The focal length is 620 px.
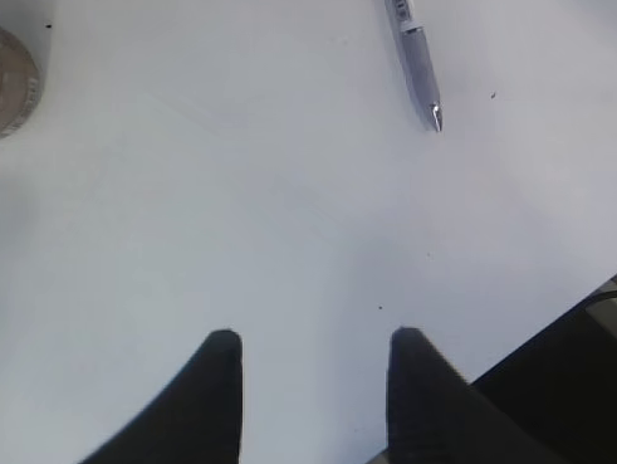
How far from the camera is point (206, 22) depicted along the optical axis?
12.41 inches

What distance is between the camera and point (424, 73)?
0.327m

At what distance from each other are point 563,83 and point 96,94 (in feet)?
0.832

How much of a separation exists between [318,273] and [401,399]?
0.776 ft

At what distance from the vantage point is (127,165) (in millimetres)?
320

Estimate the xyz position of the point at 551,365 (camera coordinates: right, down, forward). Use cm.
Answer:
(23.1, 12.6, 59.9)

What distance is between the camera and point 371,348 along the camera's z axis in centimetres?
35.3

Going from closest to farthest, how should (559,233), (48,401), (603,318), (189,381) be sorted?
(189,381)
(48,401)
(559,233)
(603,318)

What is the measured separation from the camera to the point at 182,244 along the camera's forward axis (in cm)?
33.0

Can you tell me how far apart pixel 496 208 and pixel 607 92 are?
0.090 meters

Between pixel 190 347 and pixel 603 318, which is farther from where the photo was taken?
pixel 603 318

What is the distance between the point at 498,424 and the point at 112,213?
27.1 cm

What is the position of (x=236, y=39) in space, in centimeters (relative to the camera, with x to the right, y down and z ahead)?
(-3.7, -10.0, 31.9)

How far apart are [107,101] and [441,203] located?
0.187 m

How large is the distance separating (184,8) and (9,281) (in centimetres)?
16.6

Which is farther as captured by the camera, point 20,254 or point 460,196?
point 460,196

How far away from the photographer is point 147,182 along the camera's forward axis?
0.322m

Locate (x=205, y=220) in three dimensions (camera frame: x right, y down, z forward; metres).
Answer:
(-0.055, -0.006, 0.329)

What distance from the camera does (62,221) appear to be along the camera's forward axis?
0.319 meters

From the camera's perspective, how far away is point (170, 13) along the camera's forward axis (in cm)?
31.2

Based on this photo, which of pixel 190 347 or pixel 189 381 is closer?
pixel 189 381

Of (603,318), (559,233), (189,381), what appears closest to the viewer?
(189,381)

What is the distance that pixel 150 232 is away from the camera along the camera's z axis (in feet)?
1.070
